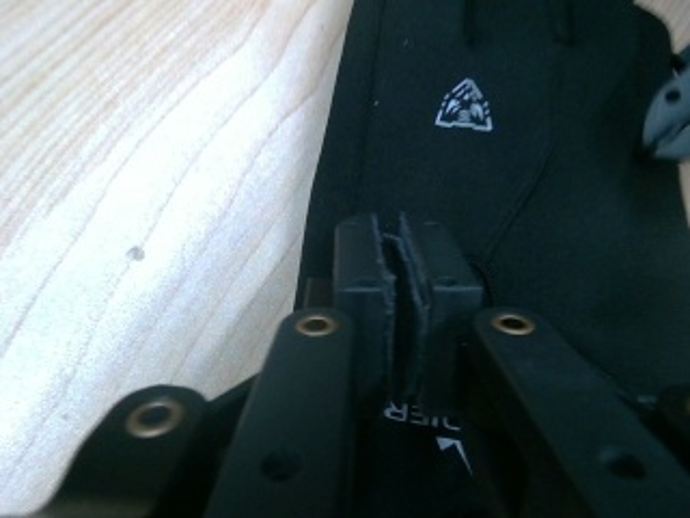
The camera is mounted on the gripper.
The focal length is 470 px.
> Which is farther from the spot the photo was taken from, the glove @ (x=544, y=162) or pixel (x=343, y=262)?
the glove @ (x=544, y=162)
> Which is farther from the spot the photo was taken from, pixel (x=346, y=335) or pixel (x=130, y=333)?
pixel (x=130, y=333)
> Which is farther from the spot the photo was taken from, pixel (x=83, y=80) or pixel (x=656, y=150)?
pixel (x=83, y=80)
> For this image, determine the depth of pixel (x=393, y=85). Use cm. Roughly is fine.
12cm
